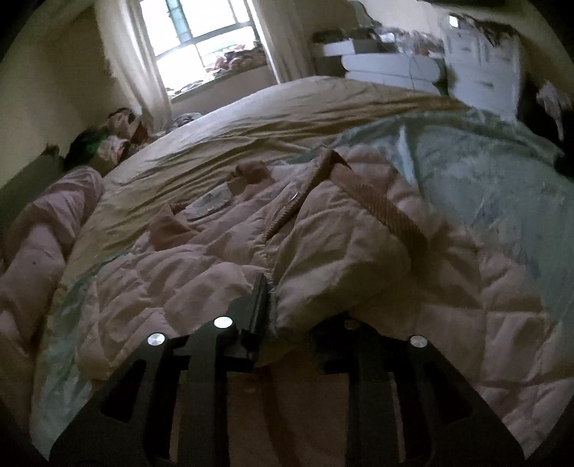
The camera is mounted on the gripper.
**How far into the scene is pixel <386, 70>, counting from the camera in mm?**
1273 millimetres

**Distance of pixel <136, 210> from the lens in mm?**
527 millimetres

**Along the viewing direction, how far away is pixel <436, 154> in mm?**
323 millimetres

